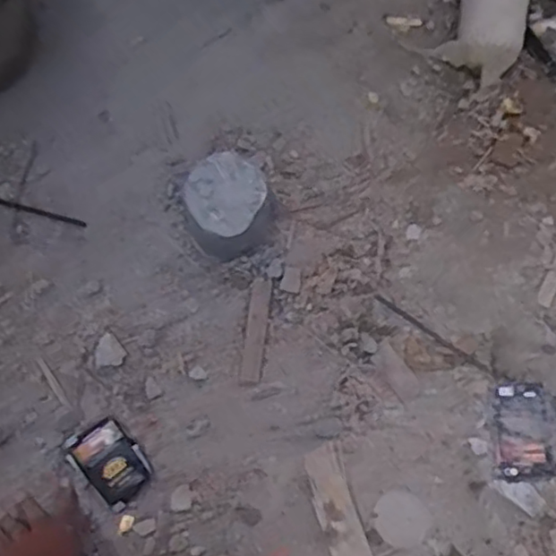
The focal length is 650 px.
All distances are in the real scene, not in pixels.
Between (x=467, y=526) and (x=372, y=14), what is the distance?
817mm

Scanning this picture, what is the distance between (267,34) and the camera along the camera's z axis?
1207 mm

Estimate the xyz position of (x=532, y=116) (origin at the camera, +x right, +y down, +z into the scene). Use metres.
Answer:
(0.406, -0.257, 1.025)

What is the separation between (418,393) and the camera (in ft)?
2.82

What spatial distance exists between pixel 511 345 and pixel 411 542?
0.29 metres

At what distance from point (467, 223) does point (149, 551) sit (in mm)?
622

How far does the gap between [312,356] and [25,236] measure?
17.57 inches

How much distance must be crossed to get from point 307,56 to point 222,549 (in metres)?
0.76

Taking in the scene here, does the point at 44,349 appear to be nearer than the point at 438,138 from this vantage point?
Yes

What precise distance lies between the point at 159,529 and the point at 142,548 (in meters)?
0.03

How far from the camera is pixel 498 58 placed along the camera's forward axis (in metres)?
1.02

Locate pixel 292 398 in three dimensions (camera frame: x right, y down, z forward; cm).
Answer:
(1.9, 15.8, 85.3)

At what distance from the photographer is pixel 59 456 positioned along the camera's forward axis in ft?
2.72

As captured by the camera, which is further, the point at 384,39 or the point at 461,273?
the point at 384,39

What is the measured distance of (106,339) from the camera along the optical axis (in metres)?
0.87

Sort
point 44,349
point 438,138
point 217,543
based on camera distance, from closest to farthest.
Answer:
point 217,543
point 44,349
point 438,138

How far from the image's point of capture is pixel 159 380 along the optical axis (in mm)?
867

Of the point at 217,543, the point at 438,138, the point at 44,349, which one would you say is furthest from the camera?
the point at 438,138

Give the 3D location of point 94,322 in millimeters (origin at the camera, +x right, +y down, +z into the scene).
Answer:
(-249, 61, 888)

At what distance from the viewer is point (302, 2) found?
1.21 m

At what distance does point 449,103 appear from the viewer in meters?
1.04

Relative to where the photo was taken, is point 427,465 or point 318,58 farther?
point 318,58

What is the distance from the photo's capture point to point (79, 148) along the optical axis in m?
1.02
